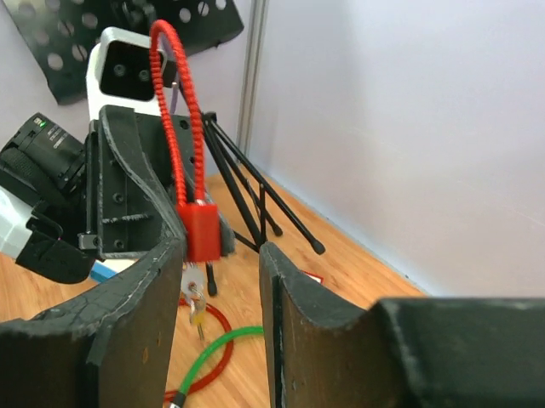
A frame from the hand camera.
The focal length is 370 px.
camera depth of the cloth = Not in frame.
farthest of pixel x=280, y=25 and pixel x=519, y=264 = Pixel x=280, y=25.
